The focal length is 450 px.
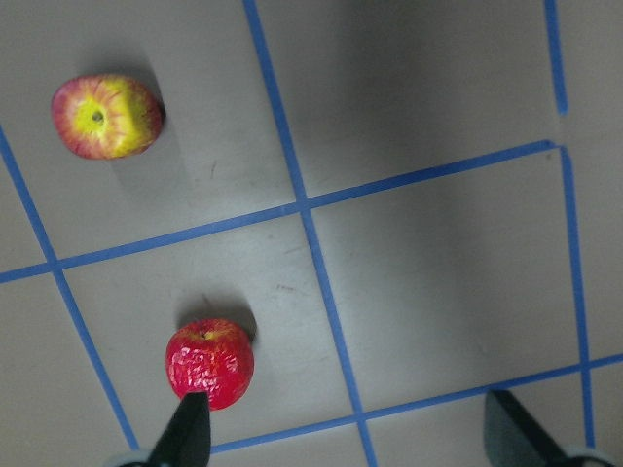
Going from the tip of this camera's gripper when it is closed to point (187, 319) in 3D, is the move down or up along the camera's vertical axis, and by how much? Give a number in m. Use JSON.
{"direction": "down", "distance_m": 0.026}

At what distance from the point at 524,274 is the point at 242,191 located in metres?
0.281

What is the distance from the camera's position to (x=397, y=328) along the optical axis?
0.449m

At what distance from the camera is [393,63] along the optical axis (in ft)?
1.244

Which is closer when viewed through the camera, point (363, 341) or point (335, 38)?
point (335, 38)

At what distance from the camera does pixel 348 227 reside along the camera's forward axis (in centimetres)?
41.8

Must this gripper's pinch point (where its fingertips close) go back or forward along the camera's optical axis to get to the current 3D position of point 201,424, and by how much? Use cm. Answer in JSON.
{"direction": "back", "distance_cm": 2.6}

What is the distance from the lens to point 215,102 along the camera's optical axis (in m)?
0.384

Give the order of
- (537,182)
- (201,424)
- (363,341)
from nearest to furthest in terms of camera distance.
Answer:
(201,424)
(537,182)
(363,341)

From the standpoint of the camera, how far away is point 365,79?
0.382m

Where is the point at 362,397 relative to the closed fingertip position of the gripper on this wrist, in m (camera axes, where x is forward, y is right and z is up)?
(0.310, 0.037, -0.114)

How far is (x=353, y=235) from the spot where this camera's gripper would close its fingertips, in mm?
267

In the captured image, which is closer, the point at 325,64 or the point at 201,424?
the point at 201,424

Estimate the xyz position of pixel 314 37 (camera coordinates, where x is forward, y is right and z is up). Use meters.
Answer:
(0.372, -0.001, 0.162)

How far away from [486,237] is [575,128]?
122 mm

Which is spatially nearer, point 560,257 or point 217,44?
point 217,44

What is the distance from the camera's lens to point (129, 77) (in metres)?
0.376

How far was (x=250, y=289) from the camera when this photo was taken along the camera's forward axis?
43.4 cm

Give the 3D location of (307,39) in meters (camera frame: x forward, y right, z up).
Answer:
(0.372, -0.007, 0.160)

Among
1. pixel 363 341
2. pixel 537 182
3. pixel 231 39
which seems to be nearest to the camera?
pixel 231 39

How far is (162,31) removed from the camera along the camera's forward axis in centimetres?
36.7

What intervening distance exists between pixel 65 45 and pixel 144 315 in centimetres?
24.8

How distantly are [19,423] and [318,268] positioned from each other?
1.169ft

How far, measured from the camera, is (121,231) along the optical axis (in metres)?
0.413

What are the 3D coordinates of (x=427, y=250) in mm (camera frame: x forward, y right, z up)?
(427, 106, -17)

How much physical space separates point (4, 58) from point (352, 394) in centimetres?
44.2

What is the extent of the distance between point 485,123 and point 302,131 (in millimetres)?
161
